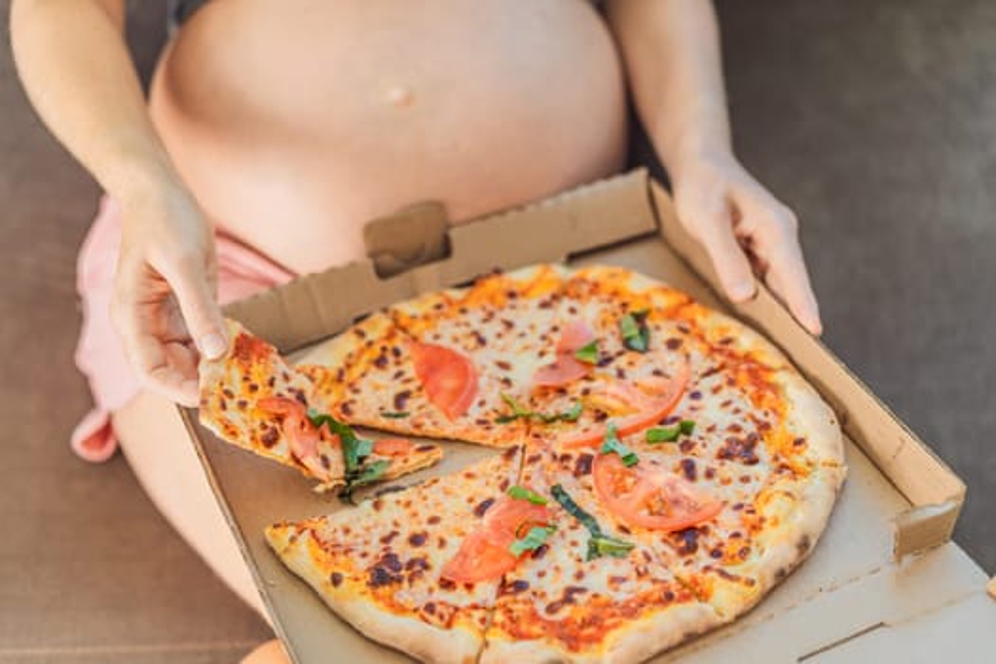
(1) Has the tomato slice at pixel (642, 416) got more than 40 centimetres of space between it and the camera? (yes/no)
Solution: yes
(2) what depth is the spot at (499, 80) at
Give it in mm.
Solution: 944 millimetres from the camera.
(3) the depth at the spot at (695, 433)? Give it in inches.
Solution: 33.9 inches from the camera.
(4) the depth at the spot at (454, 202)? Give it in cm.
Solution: Looks like 95.2 centimetres.
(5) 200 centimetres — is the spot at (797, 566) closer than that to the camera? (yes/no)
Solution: yes
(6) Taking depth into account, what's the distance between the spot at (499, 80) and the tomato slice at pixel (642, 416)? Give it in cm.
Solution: Close to 18.3 centimetres.
